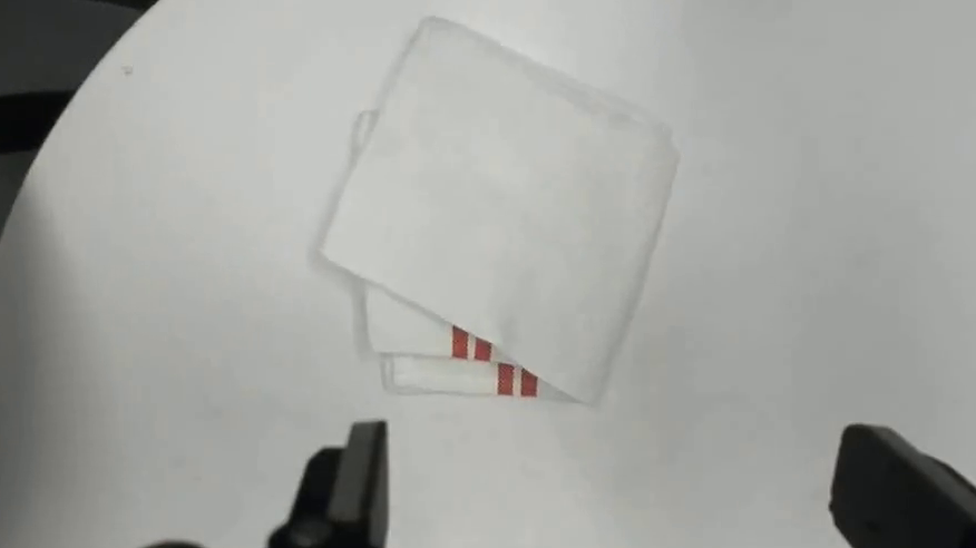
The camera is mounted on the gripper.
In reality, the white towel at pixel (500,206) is 17.8 cm wide.
